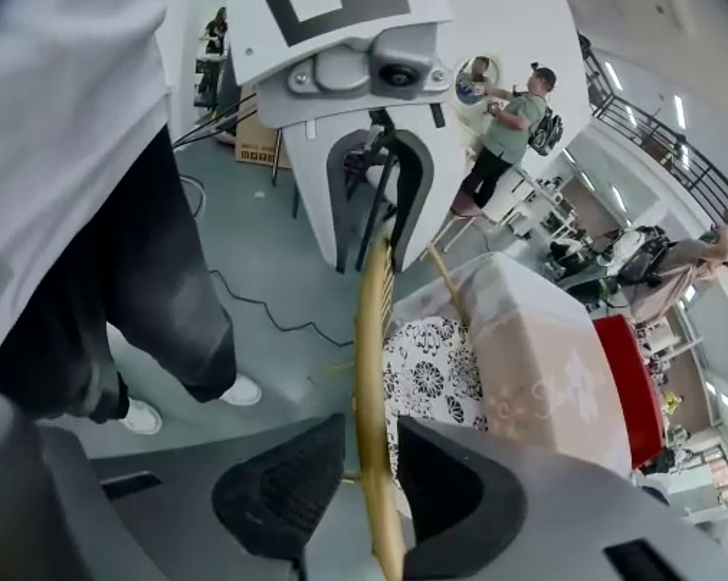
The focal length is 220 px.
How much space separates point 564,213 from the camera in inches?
132.06

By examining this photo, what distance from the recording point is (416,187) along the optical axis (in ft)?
0.40

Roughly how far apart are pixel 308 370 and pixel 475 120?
2.78 m

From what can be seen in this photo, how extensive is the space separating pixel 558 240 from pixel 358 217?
394.4 cm

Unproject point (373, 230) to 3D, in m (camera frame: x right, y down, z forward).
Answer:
(0.045, -0.296, 1.059)

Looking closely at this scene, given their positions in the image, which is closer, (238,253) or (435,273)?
(238,253)

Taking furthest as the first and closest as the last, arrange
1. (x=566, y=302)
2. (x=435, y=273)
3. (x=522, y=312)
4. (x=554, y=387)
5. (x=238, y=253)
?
(x=435, y=273) > (x=238, y=253) > (x=566, y=302) > (x=522, y=312) > (x=554, y=387)

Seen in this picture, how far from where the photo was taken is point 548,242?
3.40 metres

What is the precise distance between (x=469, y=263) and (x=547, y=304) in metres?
0.22

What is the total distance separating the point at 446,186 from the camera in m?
0.12

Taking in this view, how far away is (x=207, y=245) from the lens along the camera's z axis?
0.90m

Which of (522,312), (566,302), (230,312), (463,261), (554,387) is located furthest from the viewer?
(463,261)

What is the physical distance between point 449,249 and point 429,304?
1.29 m

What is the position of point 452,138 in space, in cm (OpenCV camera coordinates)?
(4.7, -8.3, 10.1)

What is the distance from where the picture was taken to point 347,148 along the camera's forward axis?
0.364 ft

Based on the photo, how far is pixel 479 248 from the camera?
2.01m

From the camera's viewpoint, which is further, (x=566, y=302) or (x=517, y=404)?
(x=566, y=302)

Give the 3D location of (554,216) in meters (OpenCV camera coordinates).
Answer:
(3.893, -1.613, 3.516)

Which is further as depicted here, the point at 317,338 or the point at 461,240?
the point at 461,240

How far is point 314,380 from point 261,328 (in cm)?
29.0

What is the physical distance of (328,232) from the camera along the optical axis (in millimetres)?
133

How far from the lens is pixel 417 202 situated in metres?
0.12

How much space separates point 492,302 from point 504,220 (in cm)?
297.8
